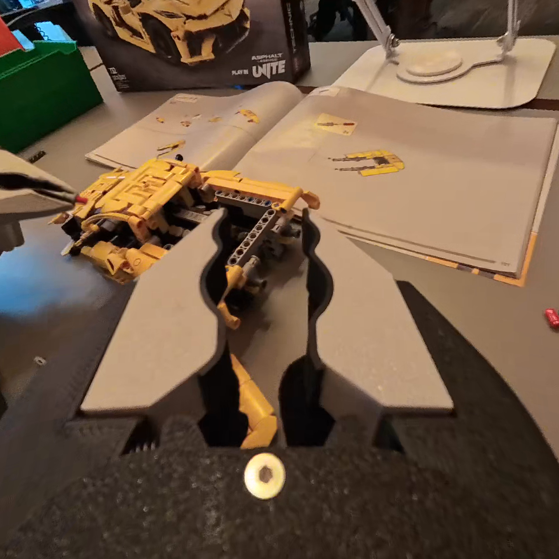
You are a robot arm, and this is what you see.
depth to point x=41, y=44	0.605 meters.
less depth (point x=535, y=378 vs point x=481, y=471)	Point x=481, y=471.
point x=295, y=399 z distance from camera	0.200 meters.
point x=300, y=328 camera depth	0.226 meters.
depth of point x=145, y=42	0.498 meters.
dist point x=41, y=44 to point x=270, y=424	0.836 meters.
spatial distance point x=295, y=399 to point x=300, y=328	0.046 meters.
